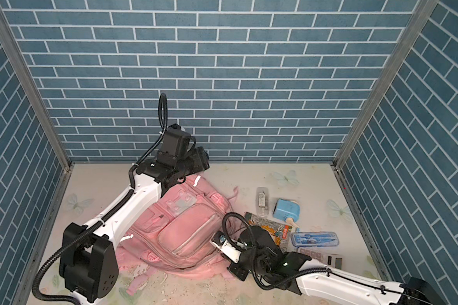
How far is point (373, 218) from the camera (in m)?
1.060
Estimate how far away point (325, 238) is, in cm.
98.9
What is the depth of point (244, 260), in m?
0.736
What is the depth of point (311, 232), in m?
1.017
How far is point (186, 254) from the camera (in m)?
0.880
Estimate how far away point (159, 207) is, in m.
1.041
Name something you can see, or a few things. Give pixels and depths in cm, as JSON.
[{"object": "clear plastic eraser case", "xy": [263, 193], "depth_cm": 111.6}, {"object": "blue pencil sharpener", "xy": [284, 209], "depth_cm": 102.5}, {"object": "blue geometry set case", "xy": [302, 239], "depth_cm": 99.1}]
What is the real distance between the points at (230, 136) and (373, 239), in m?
0.661
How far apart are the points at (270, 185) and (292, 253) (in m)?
0.546
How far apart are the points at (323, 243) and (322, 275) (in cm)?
45.9
